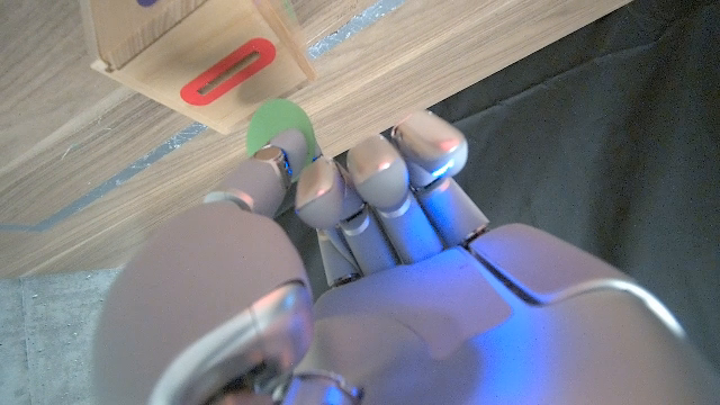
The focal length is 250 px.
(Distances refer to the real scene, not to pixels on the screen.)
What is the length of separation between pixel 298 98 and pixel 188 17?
22.1 cm

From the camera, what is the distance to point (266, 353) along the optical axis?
4.6 centimetres

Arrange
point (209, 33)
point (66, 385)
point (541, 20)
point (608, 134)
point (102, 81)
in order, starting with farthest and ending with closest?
point (66, 385)
point (608, 134)
point (541, 20)
point (102, 81)
point (209, 33)

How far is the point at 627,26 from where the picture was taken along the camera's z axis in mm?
443

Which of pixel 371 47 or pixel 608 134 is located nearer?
pixel 371 47

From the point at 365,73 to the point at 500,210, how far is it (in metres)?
0.326

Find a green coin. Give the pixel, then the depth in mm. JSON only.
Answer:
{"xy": [279, 119], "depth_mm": 123}

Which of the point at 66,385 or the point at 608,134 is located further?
the point at 66,385

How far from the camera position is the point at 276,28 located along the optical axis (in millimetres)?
142

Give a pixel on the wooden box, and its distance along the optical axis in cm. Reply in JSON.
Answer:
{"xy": [146, 45], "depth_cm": 12.3}

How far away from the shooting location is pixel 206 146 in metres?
0.350

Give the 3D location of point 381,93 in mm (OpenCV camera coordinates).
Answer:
(43, -168, 397)

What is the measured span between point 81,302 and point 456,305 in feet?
2.591

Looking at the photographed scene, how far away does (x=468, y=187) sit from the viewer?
47.3 centimetres

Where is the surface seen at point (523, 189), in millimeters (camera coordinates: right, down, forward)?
(305, -32, 451)

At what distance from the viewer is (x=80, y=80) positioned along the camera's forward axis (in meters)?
0.212

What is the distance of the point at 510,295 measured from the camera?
0.061 metres

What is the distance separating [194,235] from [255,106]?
0.158m

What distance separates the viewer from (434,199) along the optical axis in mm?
93
